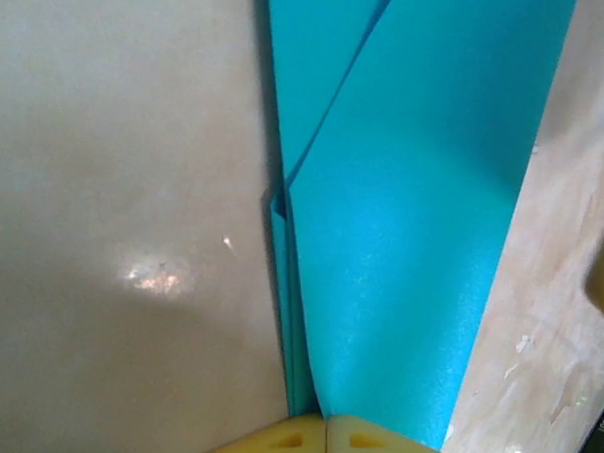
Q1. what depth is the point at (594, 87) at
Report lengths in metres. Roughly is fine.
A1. 0.16

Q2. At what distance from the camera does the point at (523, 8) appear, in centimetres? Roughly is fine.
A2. 9

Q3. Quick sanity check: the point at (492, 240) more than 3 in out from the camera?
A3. Yes

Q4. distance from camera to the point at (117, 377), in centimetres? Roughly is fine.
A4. 6

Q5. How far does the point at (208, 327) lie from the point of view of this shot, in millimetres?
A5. 69

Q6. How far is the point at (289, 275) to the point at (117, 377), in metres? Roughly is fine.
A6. 0.03

